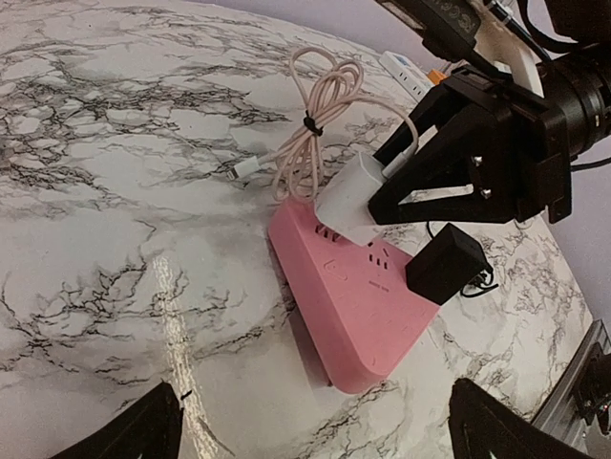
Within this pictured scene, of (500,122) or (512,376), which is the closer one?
(500,122)

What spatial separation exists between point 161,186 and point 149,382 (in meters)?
0.134

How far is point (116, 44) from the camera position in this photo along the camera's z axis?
10.99 inches

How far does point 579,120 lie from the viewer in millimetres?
122

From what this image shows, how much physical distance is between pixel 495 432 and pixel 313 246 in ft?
0.482

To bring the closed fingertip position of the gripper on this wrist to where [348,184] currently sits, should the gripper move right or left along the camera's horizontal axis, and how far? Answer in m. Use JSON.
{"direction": "right", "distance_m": 0.019}

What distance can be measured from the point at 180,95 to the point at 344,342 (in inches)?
10.47

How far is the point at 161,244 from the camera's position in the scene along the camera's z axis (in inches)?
7.56

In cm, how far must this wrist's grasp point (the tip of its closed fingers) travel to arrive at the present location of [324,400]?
10.3

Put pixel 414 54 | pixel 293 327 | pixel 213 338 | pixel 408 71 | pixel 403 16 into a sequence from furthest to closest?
pixel 414 54 > pixel 408 71 > pixel 293 327 > pixel 213 338 > pixel 403 16

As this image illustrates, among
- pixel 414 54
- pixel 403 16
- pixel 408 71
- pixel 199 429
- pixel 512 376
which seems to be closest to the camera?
pixel 403 16

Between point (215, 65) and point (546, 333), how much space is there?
54.1 centimetres

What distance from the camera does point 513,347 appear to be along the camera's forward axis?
0.293 m

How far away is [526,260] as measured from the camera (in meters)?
0.414

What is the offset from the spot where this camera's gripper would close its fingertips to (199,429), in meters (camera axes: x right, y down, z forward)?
(-0.061, 0.050, 0.051)

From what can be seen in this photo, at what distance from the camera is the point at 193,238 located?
205 millimetres

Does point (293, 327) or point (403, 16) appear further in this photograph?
point (293, 327)

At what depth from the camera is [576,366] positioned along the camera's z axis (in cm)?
34.3

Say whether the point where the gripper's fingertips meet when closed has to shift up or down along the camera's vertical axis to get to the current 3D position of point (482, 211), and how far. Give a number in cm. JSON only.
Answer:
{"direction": "up", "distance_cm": 6.6}

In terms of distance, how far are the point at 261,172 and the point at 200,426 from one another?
0.642 feet

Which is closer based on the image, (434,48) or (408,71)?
(434,48)

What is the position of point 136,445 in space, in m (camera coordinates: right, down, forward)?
(-0.046, 0.056, 0.065)

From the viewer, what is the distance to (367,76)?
0.502 meters

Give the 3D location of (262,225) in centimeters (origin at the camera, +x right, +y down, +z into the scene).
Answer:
(-3.6, -0.8, 23.6)

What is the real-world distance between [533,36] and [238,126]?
0.250 metres

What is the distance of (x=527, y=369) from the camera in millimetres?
286

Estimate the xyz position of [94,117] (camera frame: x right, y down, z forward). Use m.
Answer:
(-0.183, -0.100, 0.217)
